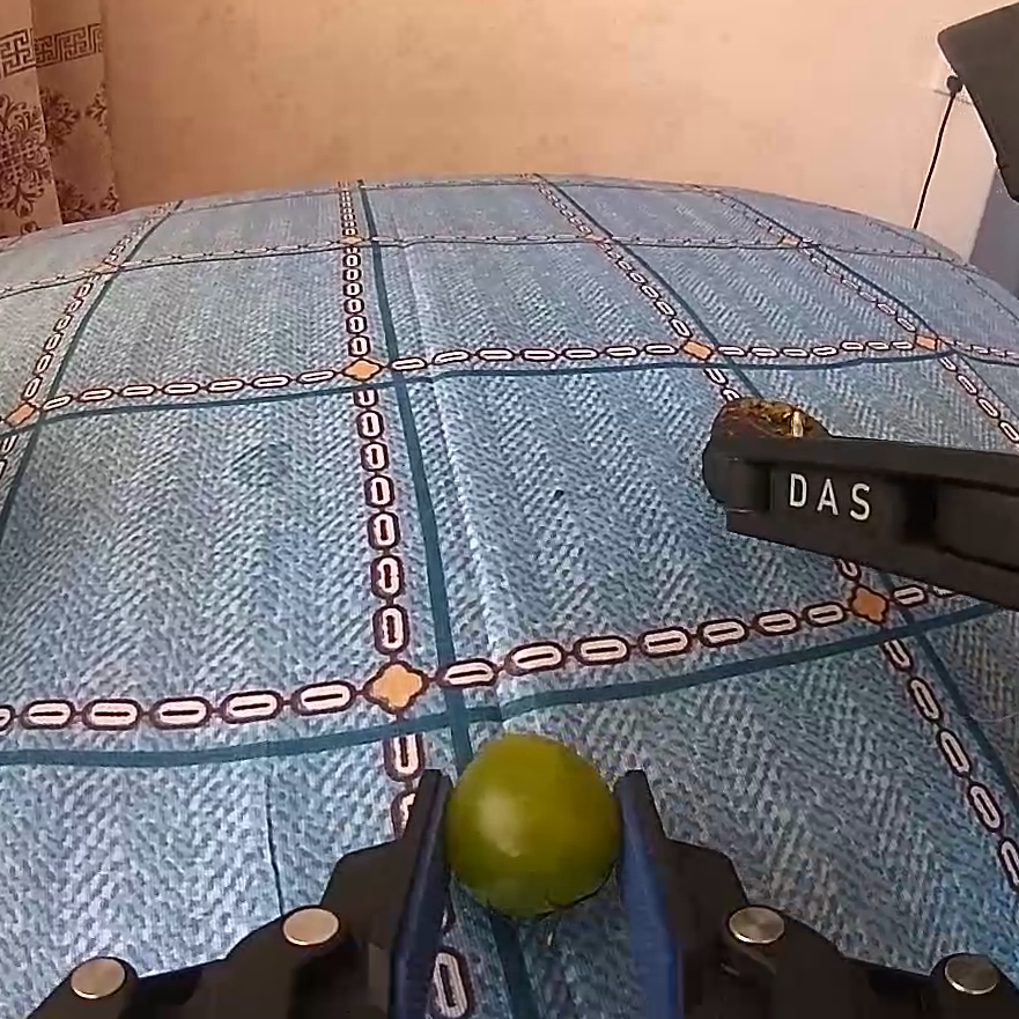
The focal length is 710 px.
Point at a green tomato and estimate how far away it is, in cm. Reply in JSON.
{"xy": [532, 820], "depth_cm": 10.4}
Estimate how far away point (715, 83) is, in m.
0.924
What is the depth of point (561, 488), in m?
0.200
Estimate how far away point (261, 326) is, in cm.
24.7
